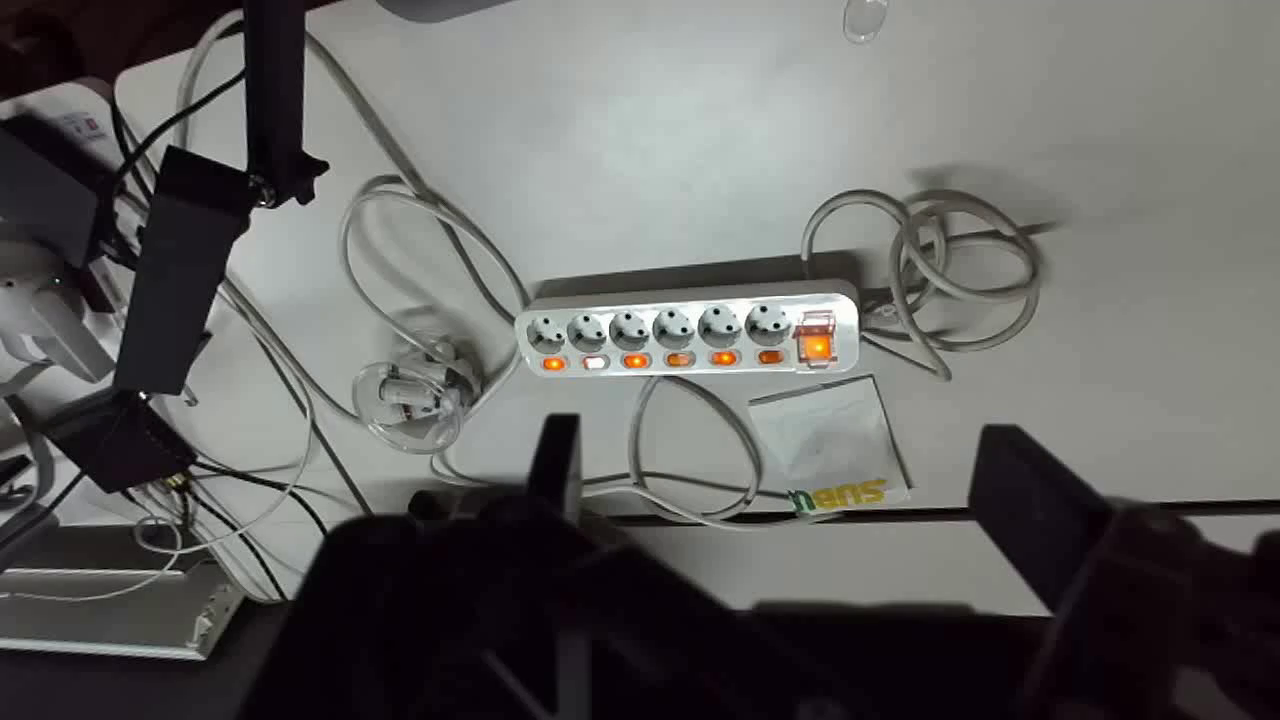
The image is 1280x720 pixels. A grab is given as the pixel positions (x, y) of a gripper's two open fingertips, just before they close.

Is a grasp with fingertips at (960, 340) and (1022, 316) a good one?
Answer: No

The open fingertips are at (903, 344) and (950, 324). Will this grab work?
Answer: Yes

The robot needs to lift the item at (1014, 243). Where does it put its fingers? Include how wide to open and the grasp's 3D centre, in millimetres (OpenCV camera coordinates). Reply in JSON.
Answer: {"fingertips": [[893, 321], [930, 304]], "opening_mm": 31, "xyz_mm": [214, -41, 589]}

